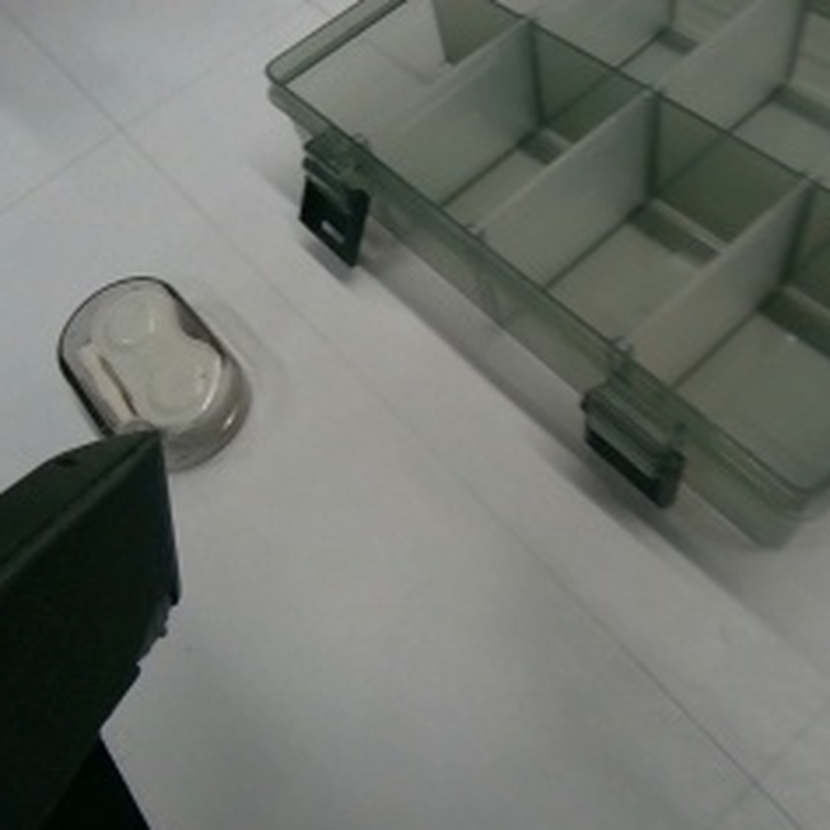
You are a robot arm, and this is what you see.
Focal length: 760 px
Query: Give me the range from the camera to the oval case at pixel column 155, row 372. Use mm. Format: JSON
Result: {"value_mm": 214}
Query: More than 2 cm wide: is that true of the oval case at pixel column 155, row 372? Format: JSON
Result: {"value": true}
